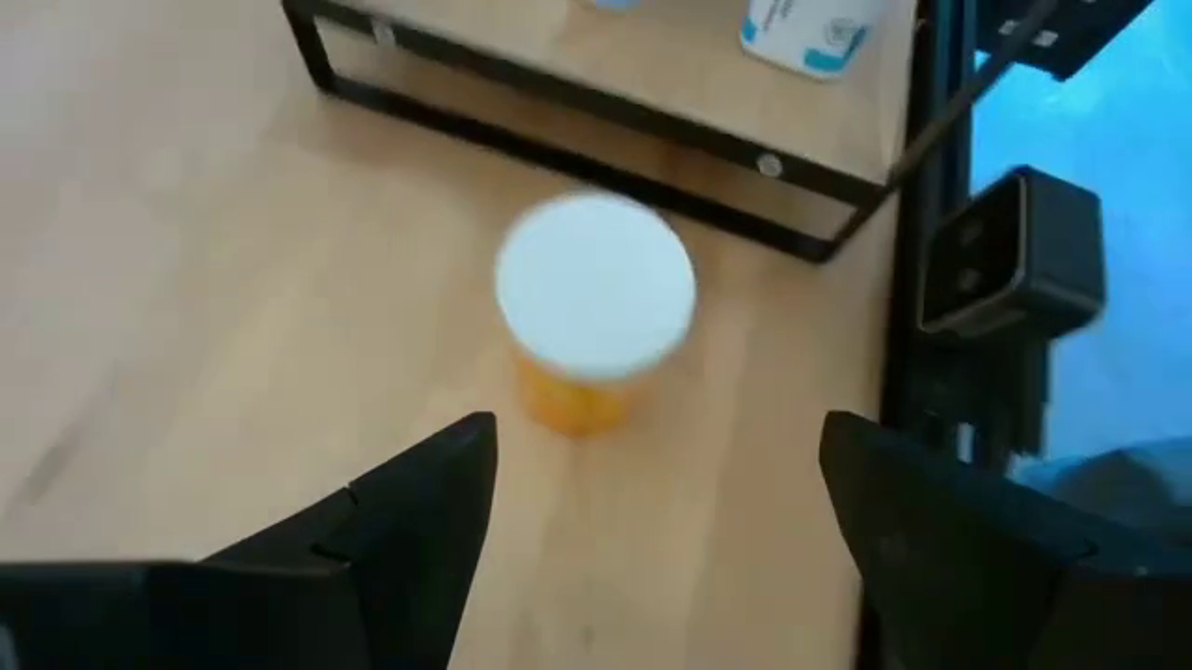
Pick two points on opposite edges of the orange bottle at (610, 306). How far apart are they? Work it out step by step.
Actual size ≈ 4.3 cm
Edge pixels: (510, 331), (695, 285)
Size in pixels = √((695 − 510)² + (331 − 285)²) = 191 px
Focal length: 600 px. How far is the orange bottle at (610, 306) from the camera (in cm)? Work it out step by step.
Depth = focal length × actual size ÷ size in pixels = 600 × 4.3 ÷ 191 = 13.5 cm
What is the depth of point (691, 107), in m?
0.187
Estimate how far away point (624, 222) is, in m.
0.142
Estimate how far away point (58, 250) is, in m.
0.193
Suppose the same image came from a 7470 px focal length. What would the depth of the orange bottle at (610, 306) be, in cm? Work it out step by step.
Depth = focal length × actual size ÷ size in pixels = 7470 × 4.3 ÷ 191 = 168.2 cm
